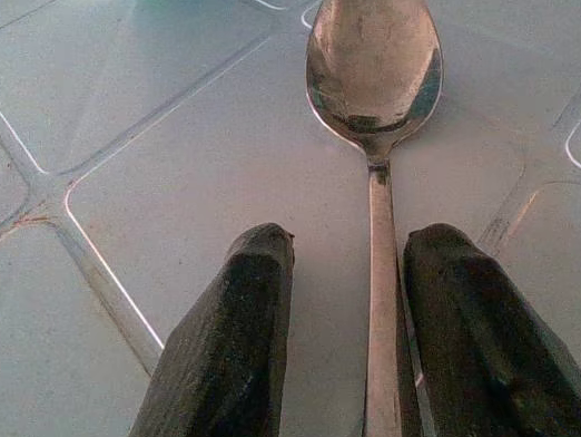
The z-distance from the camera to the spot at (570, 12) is 15.9 centimetres.
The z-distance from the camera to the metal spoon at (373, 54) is 13.2 centimetres.
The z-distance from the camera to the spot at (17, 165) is 13.9 centimetres.
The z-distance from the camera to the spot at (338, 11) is 13.4 centimetres.
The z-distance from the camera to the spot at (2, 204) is 13.0 centimetres.
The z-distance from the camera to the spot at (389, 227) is 10.7 centimetres.
